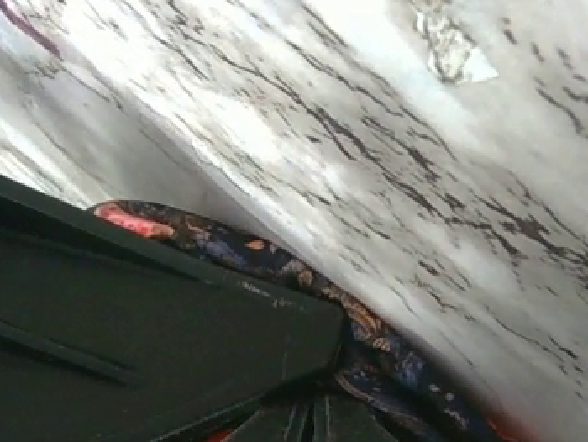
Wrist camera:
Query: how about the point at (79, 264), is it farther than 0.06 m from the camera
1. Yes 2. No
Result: 1
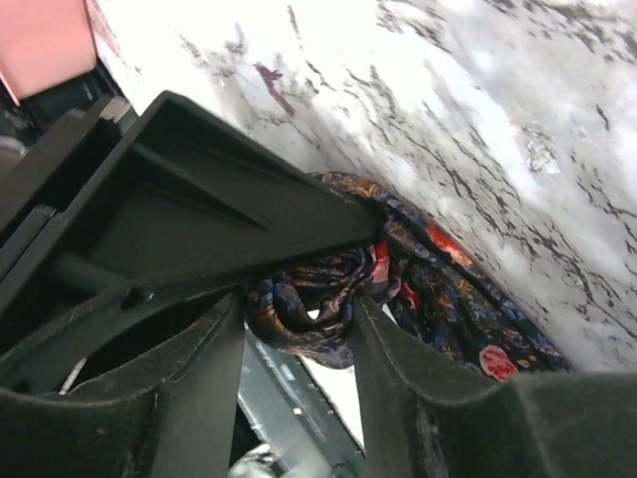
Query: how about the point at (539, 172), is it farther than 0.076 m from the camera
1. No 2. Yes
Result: 2
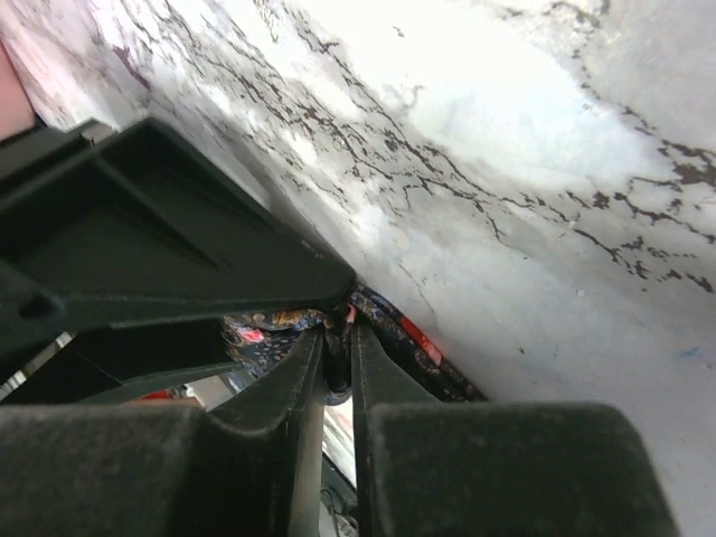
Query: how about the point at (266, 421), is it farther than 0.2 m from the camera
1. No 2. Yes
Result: 1
